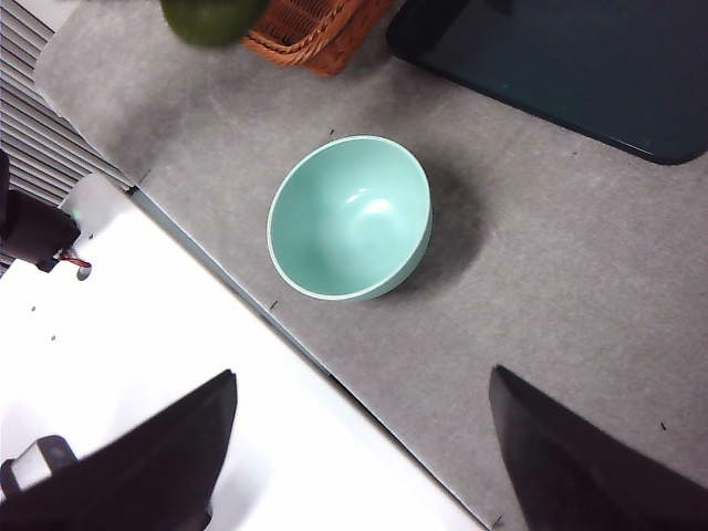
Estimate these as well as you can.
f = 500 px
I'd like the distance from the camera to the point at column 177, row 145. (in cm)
50.8 centimeters
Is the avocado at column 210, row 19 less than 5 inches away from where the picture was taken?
Nope
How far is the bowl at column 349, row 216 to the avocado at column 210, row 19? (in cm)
18.8 centimeters
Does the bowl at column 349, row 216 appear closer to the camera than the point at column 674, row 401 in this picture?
Nope
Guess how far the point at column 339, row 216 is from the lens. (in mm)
390 millimeters
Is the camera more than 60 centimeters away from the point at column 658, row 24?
Nope
